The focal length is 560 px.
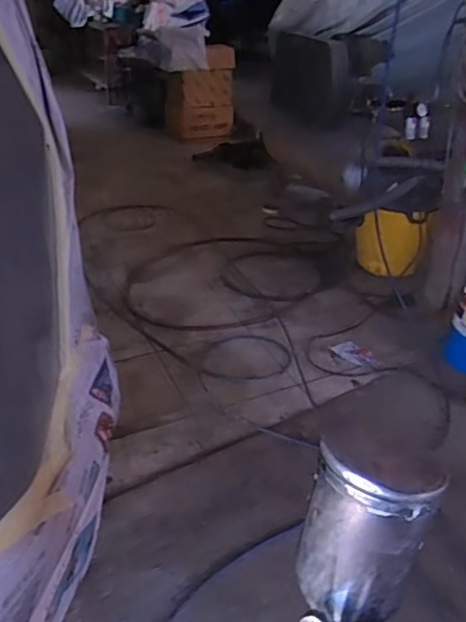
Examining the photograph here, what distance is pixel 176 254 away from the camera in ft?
7.664

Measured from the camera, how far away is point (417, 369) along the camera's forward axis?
1.581 metres

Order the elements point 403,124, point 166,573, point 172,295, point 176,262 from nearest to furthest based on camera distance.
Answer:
point 166,573, point 172,295, point 176,262, point 403,124

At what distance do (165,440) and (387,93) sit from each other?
1.830 m

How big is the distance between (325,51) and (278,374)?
1.540 metres

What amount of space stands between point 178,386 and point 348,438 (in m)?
0.469

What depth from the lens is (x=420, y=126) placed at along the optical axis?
2.392 metres

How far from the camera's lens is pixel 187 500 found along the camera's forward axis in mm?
1208

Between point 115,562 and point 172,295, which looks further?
point 172,295

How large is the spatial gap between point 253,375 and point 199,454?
1.174 ft

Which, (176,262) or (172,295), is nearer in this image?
(172,295)

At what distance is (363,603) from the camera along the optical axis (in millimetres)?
332

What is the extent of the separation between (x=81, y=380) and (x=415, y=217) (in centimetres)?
156.4

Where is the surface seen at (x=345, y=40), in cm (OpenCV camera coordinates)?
(47.4, -113.8, 229.6)

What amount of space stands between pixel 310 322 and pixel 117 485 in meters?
0.812

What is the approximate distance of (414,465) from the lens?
1322mm

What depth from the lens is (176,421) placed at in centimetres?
140.6

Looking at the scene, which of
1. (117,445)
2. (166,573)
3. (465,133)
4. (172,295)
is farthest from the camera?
(172,295)

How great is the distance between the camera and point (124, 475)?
1251 millimetres

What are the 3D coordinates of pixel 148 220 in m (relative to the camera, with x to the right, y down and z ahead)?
(-0.390, -0.422, 2.602)

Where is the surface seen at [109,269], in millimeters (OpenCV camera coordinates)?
(-483, -164, 2218)

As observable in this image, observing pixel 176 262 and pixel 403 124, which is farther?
pixel 403 124

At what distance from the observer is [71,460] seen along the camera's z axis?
593 mm
